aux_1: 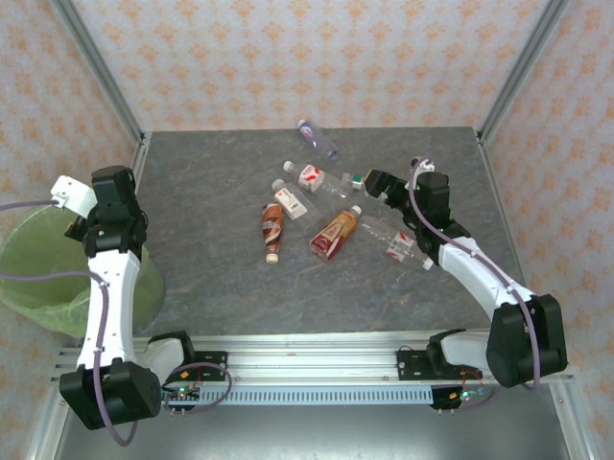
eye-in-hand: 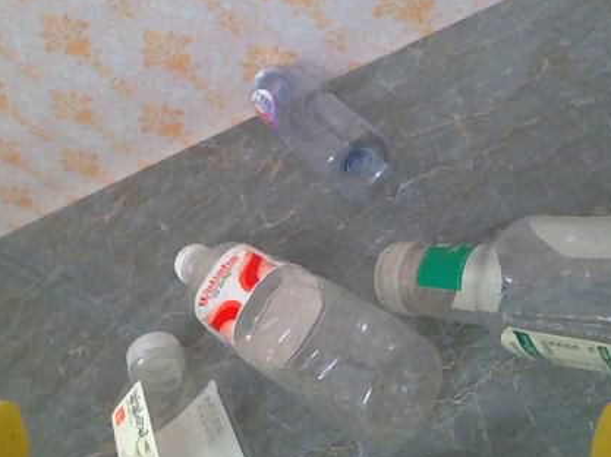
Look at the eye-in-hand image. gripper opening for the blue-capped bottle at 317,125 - 4.8 centimeters
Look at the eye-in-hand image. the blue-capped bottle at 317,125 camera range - 40.7 centimeters
